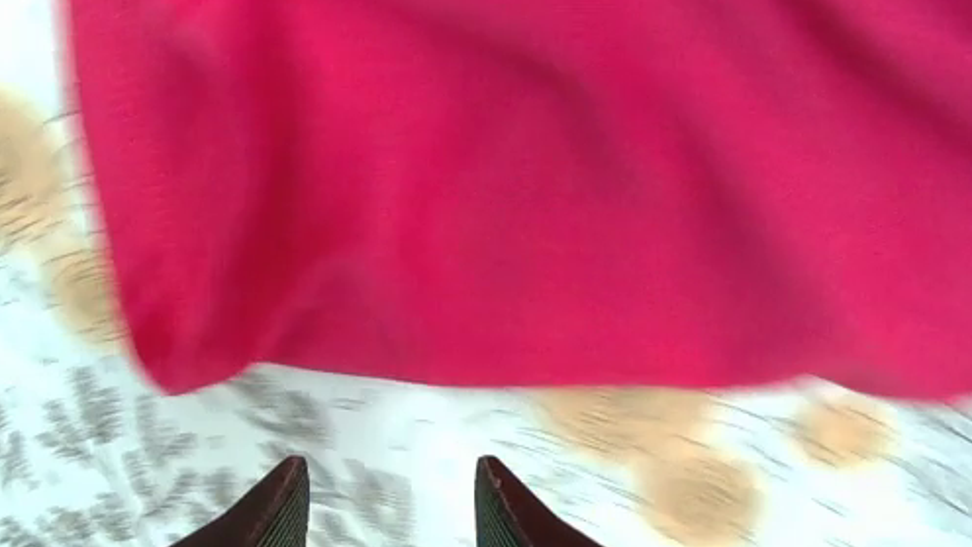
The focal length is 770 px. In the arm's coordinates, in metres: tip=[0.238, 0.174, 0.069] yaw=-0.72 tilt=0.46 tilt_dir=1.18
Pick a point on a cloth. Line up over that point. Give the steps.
Cloth: pixel (506, 140)
Spot straight below the gripper: (427, 355)
Gap right in the picture: about 0.017 m
Gap up in the picture: about 0.055 m
Picture right, in the arm's axes = (cos(yaw), sin(yaw)) = (cos(-0.72), sin(-0.72)) = (0.752, -0.659)
Picture up, in the arm's axes = (-sin(yaw), cos(yaw)) = (0.659, 0.752)
Move = gap right * picture right + gap up * picture up = 0.017 * (0.752, -0.659) + 0.055 * (0.659, 0.752) = (0.049, 0.030) m
Target = tip + move = (0.238, 0.174) + (0.049, 0.030) = (0.287, 0.204) m
Distance to move = sqrt(0.049^2 + 0.030^2) = 0.057 m
Lined up already (within 0.02 m)? 0.057 >= 0.02, so no
